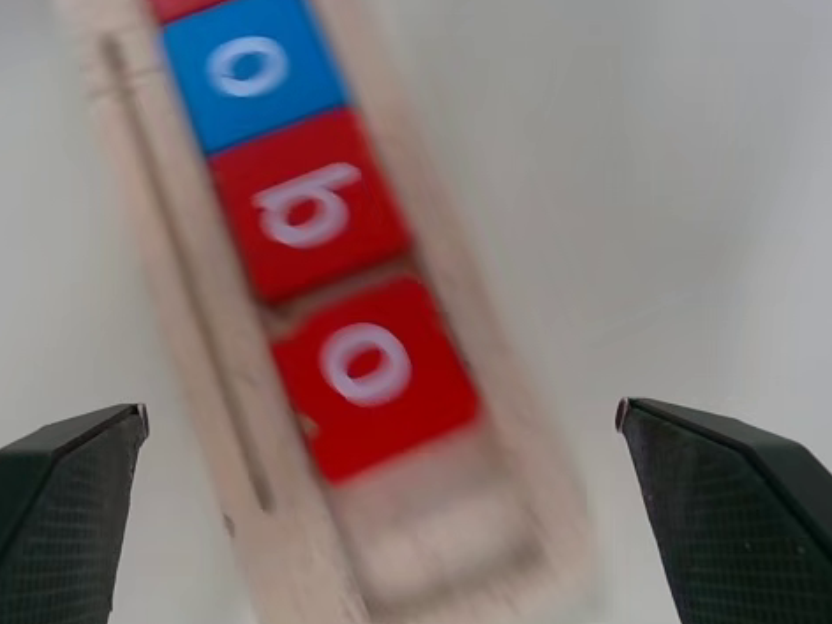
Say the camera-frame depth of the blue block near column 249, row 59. 134 mm
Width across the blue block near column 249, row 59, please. 29 mm
